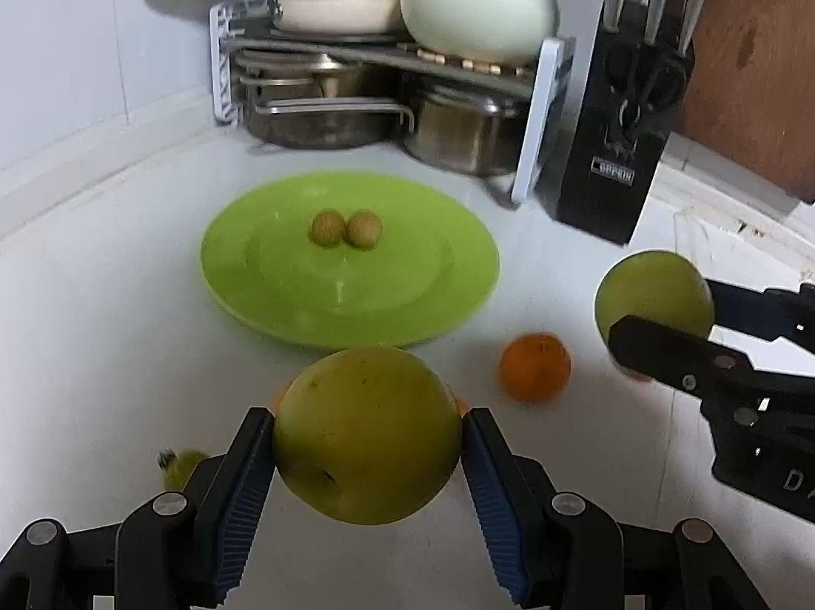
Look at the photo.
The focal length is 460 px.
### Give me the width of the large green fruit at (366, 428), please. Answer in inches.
Roughly 1.8 inches

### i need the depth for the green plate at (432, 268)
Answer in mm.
Roughly 332 millimeters

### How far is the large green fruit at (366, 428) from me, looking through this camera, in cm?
Roughly 9.8 centimeters

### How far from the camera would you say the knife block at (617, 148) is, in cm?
Roughly 34.9 centimeters

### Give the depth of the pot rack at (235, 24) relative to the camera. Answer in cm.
Roughly 46.5 centimeters

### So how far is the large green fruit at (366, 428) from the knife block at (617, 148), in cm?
Roughly 37.6 centimeters

